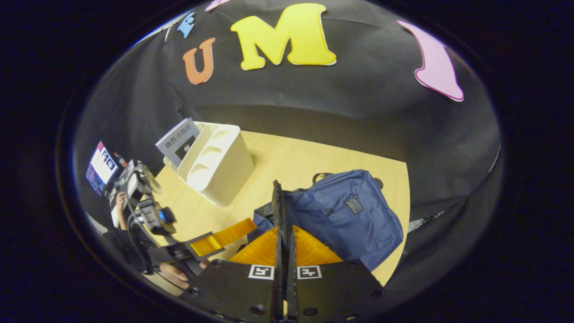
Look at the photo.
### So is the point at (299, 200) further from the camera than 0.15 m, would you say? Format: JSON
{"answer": true}

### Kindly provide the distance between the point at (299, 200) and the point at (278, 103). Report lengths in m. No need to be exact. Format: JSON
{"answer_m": 0.40}

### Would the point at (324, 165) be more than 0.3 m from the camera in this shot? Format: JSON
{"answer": true}

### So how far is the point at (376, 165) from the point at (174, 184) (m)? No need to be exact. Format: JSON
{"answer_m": 0.90}

